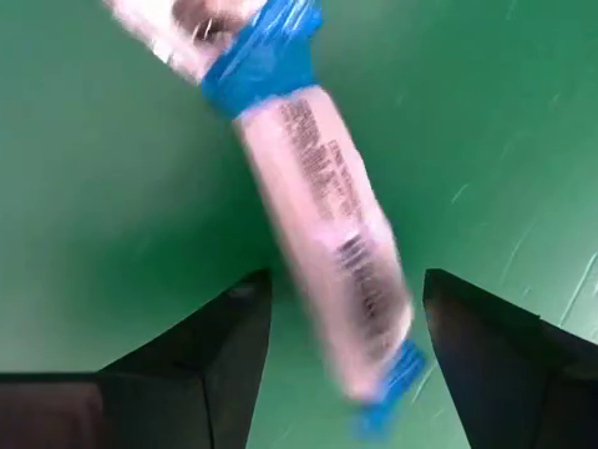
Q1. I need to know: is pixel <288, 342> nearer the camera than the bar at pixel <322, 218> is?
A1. No.

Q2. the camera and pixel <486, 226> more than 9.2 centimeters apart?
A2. Yes.

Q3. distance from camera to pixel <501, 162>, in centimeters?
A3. It's 11.7 centimeters away.

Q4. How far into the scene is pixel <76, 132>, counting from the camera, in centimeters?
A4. Looks like 9.9 centimeters.

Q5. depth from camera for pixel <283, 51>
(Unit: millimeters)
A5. About 92 millimeters.

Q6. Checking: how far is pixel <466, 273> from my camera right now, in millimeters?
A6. About 122 millimeters.

